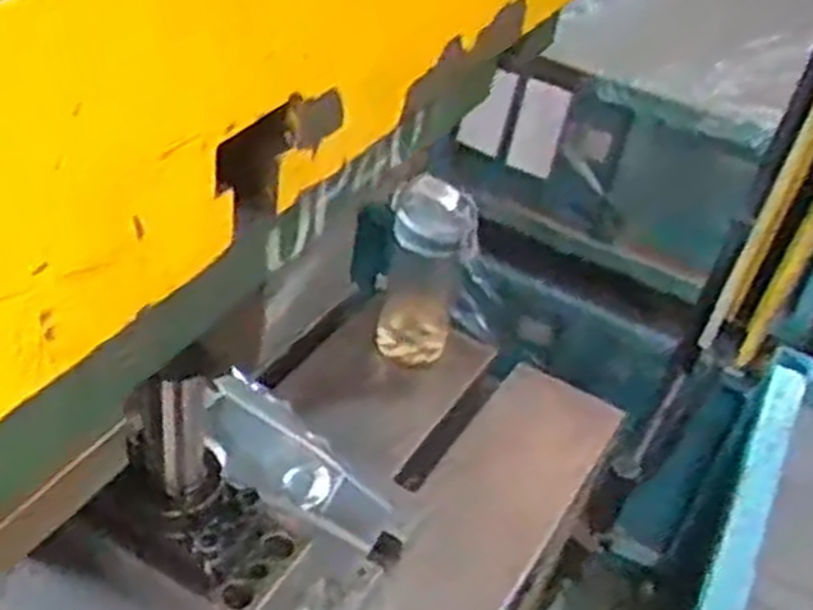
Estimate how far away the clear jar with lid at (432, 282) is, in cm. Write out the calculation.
Edges: (439, 178), (414, 366)
True span: about 17.8 cm
Span in the image = sqrt((439 - 414)^2 + (366 - 178)^2) = 190 px
Focal length: about 970 px
Distance from the camera = focal length * true span / span in the image = 970 * 17.8 / 190 = 90.9 cm
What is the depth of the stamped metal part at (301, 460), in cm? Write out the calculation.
Edges: (211, 385), (376, 542)
True span: about 17.7 cm
Span in the image = sqrt((376 - 211)^2 + (542 - 385)^2) = 228 px
Distance from the camera = focal length * true span / span in the image = 970 * 17.7 / 228 = 75.3 cm
